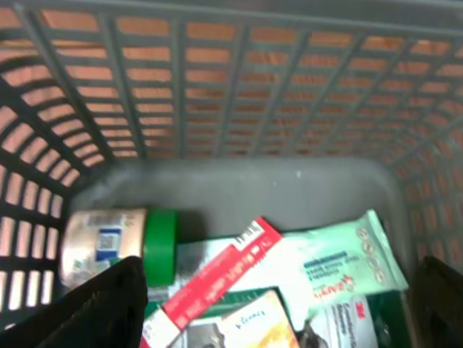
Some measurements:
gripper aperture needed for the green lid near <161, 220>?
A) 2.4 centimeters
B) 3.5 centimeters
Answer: A
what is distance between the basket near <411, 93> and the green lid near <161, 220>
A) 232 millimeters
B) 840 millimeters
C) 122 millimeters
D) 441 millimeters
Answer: A
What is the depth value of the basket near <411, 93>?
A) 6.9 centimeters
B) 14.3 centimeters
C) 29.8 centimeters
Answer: C
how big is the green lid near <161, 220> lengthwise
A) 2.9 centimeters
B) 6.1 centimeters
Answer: B
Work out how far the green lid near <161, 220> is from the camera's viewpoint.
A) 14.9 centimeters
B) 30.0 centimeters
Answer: B
